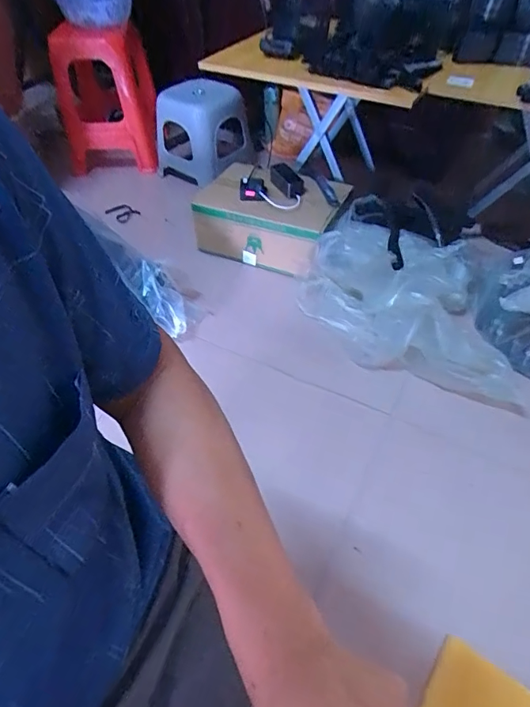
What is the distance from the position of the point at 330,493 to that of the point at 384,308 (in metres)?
0.478

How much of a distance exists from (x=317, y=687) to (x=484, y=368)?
3.212 feet

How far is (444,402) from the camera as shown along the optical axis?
107.9 centimetres

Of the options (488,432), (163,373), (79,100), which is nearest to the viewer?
(163,373)

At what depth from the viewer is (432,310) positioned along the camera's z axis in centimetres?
108.5

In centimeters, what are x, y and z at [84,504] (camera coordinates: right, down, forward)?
(-11.7, 9.8, 29.5)

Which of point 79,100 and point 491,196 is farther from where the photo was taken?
point 79,100

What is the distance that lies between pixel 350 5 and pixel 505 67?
43.9cm

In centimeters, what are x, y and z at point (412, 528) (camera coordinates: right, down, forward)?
(29.3, 34.8, 90.7)

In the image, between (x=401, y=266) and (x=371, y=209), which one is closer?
(x=401, y=266)

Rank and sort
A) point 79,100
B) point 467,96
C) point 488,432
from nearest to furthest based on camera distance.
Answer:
point 488,432, point 467,96, point 79,100

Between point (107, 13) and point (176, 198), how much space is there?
1.946ft

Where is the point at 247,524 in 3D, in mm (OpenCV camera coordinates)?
(-12, 120, 320)

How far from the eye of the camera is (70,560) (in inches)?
11.57

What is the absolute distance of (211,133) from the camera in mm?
1643

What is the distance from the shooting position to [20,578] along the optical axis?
253mm

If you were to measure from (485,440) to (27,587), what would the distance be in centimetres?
98.5

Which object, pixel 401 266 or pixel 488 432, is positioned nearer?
pixel 488 432

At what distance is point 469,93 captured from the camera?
1.143 meters

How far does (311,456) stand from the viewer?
101.7 centimetres

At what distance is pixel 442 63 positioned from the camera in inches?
43.22

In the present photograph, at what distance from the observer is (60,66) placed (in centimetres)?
163.9

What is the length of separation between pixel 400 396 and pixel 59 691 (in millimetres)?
936
